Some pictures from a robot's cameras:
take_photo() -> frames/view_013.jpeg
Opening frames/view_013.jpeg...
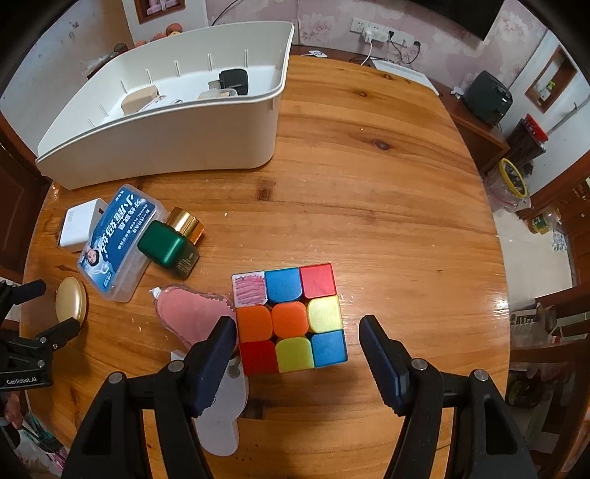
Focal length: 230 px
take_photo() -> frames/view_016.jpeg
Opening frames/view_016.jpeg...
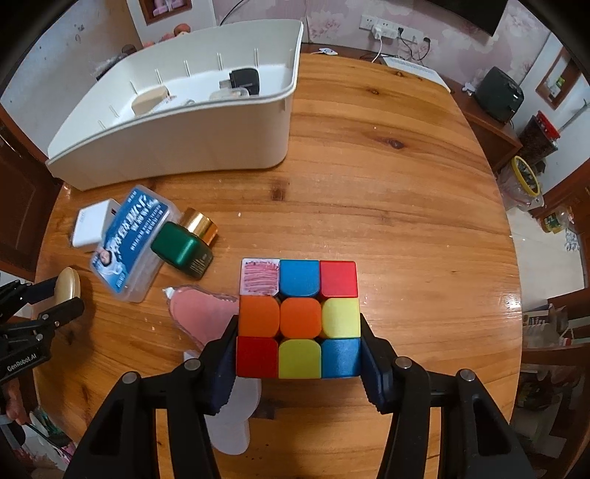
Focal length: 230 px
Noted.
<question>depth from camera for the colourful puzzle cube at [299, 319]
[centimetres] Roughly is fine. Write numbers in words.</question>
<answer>Ten centimetres</answer>
